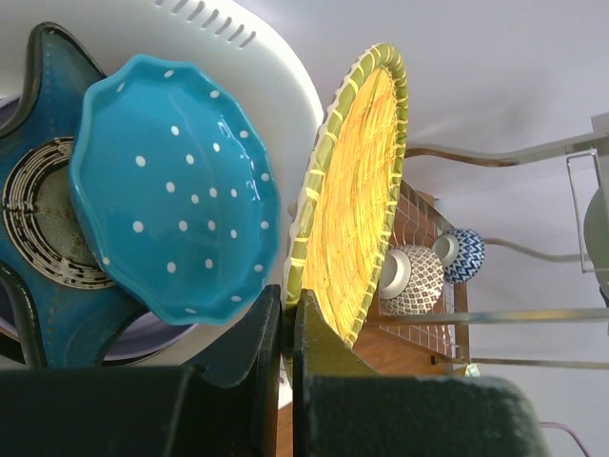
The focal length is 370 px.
nearer the camera? pixel (x=383, y=310) or pixel (x=299, y=244)
Answer: pixel (x=299, y=244)
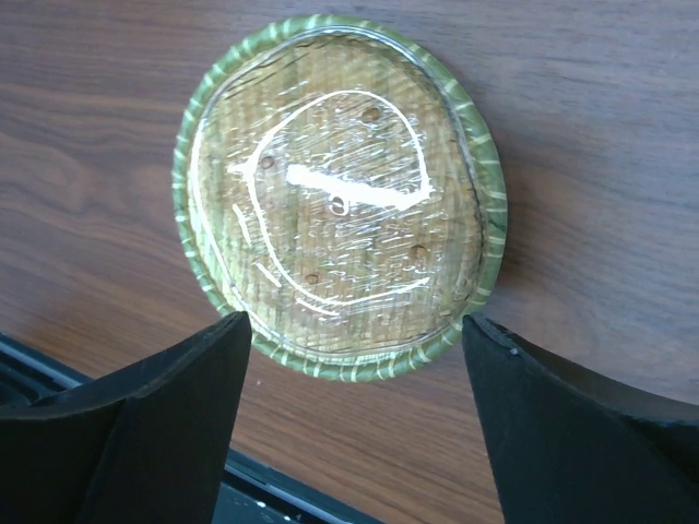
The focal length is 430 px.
nearer the camera? pixel (x=314, y=120) or pixel (x=435, y=465)
Answer: pixel (x=314, y=120)
